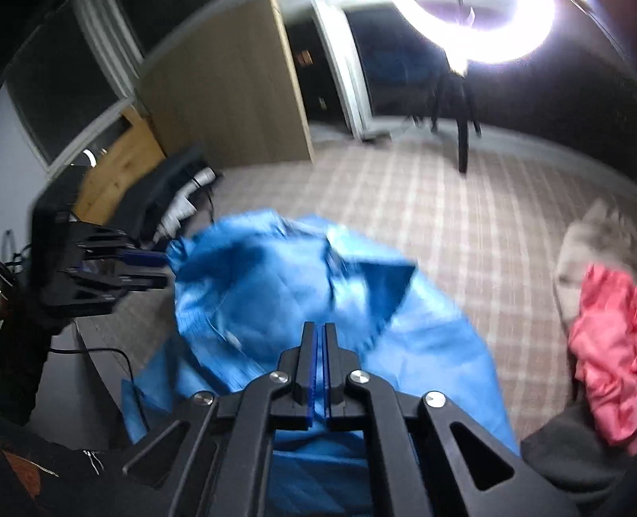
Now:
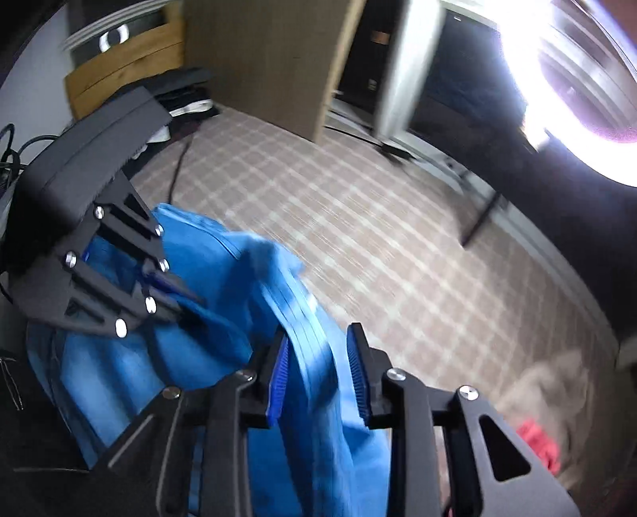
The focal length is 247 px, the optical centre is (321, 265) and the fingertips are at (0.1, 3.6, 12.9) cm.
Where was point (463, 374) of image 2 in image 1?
[515, 260]
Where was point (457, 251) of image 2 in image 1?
[460, 182]
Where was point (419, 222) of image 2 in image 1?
[421, 178]
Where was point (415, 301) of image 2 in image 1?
[448, 230]
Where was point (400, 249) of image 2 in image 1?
[418, 202]
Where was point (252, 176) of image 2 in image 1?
[279, 205]
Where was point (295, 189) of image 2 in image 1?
[318, 199]
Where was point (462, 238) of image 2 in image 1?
[459, 172]
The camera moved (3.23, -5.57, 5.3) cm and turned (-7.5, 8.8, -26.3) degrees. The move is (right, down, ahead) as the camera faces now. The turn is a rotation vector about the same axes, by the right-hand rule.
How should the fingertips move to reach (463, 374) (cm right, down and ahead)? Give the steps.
In image 1: (515, 260)
Lens distortion: noticeable, but triangulation still works here
Without the rotation = (515, 260) rotated by (7.5, -8.8, 26.3) degrees = (451, 300)
Disparity in y = 300 − 374 = -74 px
Pixels from centre = 300 − 265 = 35 px
Depth = (focal length × move down − pixels from centre × move ahead) ÷ disparity = (247 × (-5.57) − 35 × 5.3) ÷ (-74) = (-1375.79 − 185.5) ÷ (-74) = -1561.29 ÷ (-74) = 21.1 cm
Right of the camera ≈ 15.0 cm
Down from the camera ≈ 11.5 cm
From the fingertips = (right, down, depth) − fingertips = (15.0, 11.5, 21.1) − (0.1, 3.6, 12.9) = (14.9, 7.9, 8.2) cm
Would the fingertips close on that exact spot? no
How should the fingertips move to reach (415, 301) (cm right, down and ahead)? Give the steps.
In image 1: (448, 230)
Lens distortion: noticeable, but triangulation still works here
Without the rotation = (448, 230) rotated by (7.5, -8.8, 26.3) degrees = (415, 250)
Disparity in y = 250 − 301 = -51 px
Pixels from centre = 250 − 265 = -15 px
Depth = (focal length × move down − pixels from centre × move ahead) ÷ disparity = (247 × (-5.57) − (-15) × 5.3) ÷ (-51) = (-1375.79 − (-79.5)) ÷ (-51) = -1296.29 ÷ (-51) = 25.4 cm
Right of the camera ≈ 10.3 cm
Down from the camera ≈ 4.0 cm
From the fingertips = (right, down, depth) − fingertips = (10.3, 4.0, 25.4) − (0.1, 3.6, 12.9) = (10.2, 0.4, 12.5) cm
Would the fingertips close on that exact spot? no
